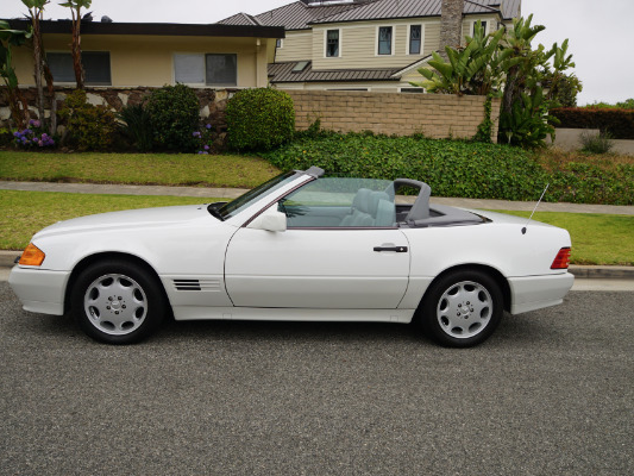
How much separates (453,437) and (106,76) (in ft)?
56.0

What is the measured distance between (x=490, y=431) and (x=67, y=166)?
12.0 meters

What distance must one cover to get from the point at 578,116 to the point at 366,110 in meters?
12.1

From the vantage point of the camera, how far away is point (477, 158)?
1428cm

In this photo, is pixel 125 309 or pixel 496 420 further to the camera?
pixel 125 309

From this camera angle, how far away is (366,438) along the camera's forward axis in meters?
3.16

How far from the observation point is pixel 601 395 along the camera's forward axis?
151 inches

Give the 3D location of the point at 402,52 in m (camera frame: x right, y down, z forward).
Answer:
(4.87, -10.52, 31.38)

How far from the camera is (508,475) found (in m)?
2.86

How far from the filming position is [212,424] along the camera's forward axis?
128 inches

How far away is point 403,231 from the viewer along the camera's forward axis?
4514mm

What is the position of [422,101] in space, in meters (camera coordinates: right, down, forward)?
(3.08, -3.97, 16.07)

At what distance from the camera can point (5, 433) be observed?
303cm

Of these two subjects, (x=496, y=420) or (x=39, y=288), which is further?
(x=39, y=288)

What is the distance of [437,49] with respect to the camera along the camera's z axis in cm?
3083

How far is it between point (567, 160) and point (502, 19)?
727 inches

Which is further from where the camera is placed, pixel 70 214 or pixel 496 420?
pixel 70 214

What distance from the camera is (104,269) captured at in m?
4.23

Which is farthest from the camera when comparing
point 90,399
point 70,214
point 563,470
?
point 70,214

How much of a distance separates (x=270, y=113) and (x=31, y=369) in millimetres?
11242

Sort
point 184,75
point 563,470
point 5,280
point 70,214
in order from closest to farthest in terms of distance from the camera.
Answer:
point 563,470 → point 5,280 → point 70,214 → point 184,75

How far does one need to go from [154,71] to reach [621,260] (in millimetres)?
14479

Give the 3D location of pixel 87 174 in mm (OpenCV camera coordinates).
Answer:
(-5177, -1435, 12413)
